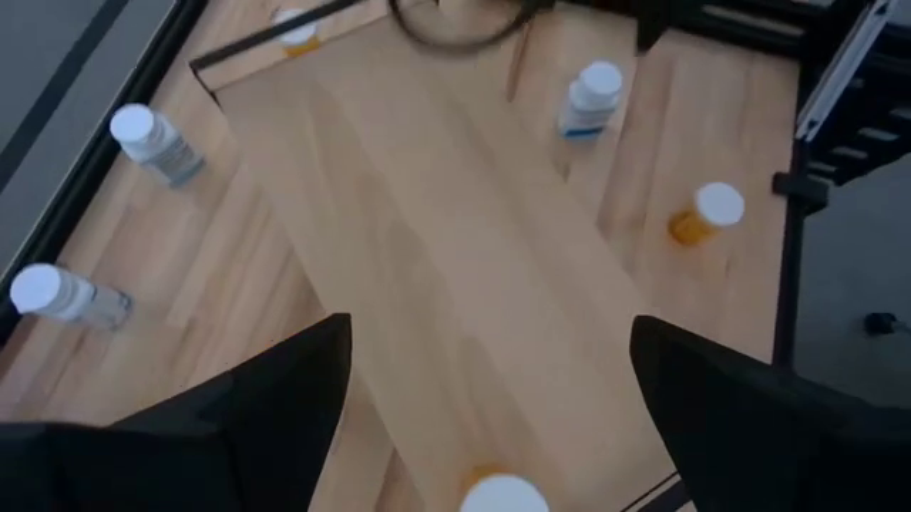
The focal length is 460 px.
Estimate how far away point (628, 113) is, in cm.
53.5
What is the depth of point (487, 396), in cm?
29.9
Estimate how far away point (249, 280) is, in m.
0.46
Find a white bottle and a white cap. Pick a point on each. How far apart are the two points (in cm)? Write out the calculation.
White bottle: pixel (157, 148), depth: about 43.4 cm
White cap: pixel (719, 199), depth: about 43.3 cm
Difference across the image: about 53.6 cm
Depth difference = 43.4 - 43.3 = 0.1 cm
Straight-line distance = sqrt(difference across the image^2 + depth difference^2) = sqrt(53.6^2 + 0.1^2) = 53.6 cm
